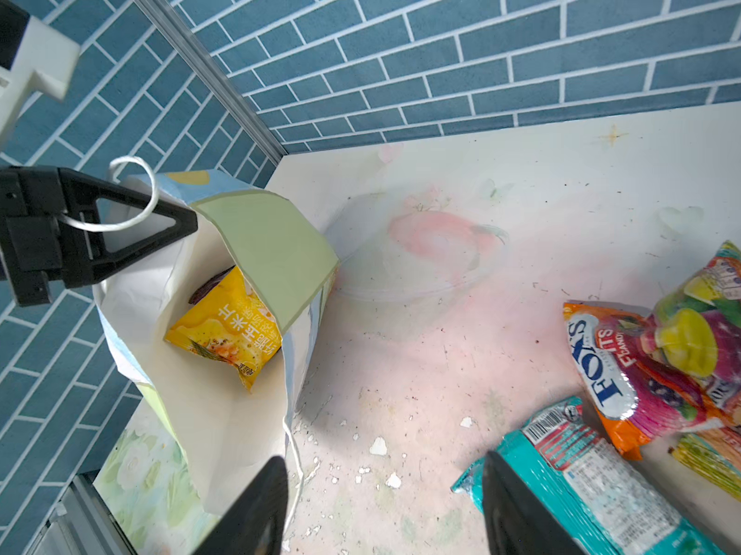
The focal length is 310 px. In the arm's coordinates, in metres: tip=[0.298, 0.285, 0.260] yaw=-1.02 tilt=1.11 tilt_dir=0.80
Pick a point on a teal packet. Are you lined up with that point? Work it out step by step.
Teal packet: pixel (617, 517)
Where the gripper would land, going straight down: (500, 497)
Error right in the picture ≈ 0.080 m
Error up in the picture ≈ -0.014 m
Picture right, in the arm's axes = (cos(yaw), sin(yaw)) = (cos(-1.02), sin(-1.02)) = (0.523, -0.852)
Picture up, in the arm's axes = (-sin(yaw), cos(yaw)) = (0.852, 0.523)
Move = error right × picture right + error up × picture up = 0.080 × (0.523, -0.852) + (-0.014) × (0.852, 0.523) = (0.030, -0.075) m
New position = tip + move = (0.298, 0.285) + (0.030, -0.075) = (0.328, 0.210) m
Distance to move = √(0.030² + (-0.075)²) = 0.081 m
Lined up (within 0.02 m)? 0.081 ≥ 0.02, so no
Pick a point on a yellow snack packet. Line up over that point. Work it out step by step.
Yellow snack packet: pixel (228, 328)
Where the gripper would land, going straight down: (500, 497)
Error right in the picture ≈ -0.257 m
Error up in the picture ≈ 0.160 m
Picture right, in the arm's axes = (cos(yaw), sin(yaw)) = (cos(-1.02), sin(-1.02)) = (0.523, -0.852)
Picture up, in the arm's axes = (-sin(yaw), cos(yaw)) = (0.852, 0.523)
Move = error right × picture right + error up × picture up = -0.257 × (0.523, -0.852) + 0.160 × (0.852, 0.523) = (0.002, 0.303) m
New position = tip + move = (0.298, 0.285) + (0.002, 0.303) = (0.300, 0.588) m
Distance to move = √(0.002² + 0.303²) = 0.303 m
Already lined up (within 0.02 m)? 0.303 ≥ 0.02, so no
